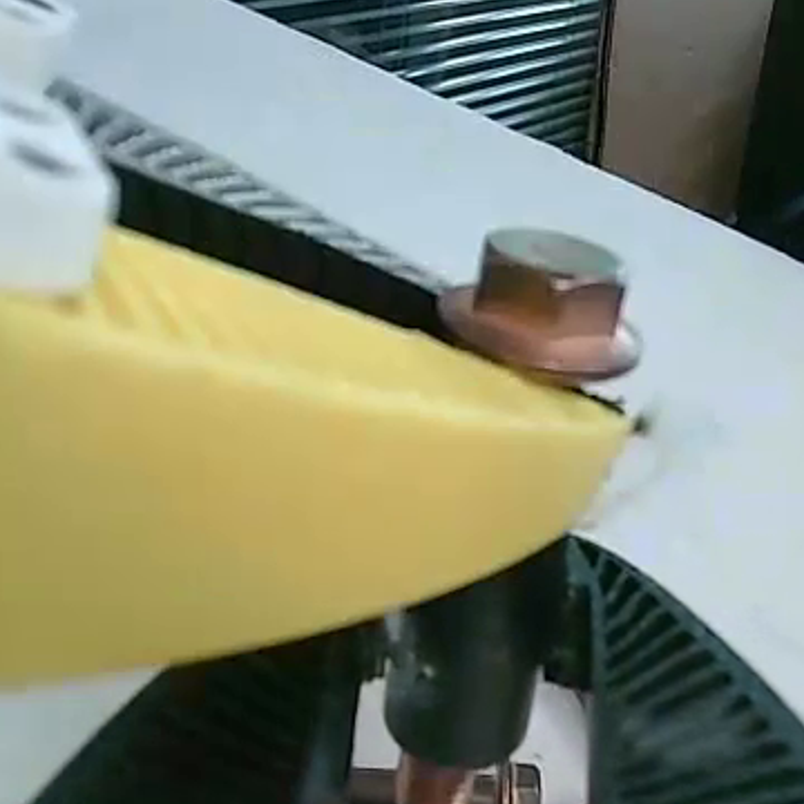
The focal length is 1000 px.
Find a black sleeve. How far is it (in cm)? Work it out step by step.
Pixel: (470, 659)
Opposite edges: (390, 646), (546, 656)
Span in pixels = √((546 - 390)² + (656 - 646)²) = 156 px
Physical span ≈ 1.9 cm
Distance from the camera = focal length · physical span / span in pixels = 1000 · 1.9 / 156 = 12.2 cm
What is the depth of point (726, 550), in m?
0.314
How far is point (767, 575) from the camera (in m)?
0.308
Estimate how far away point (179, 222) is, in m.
0.097
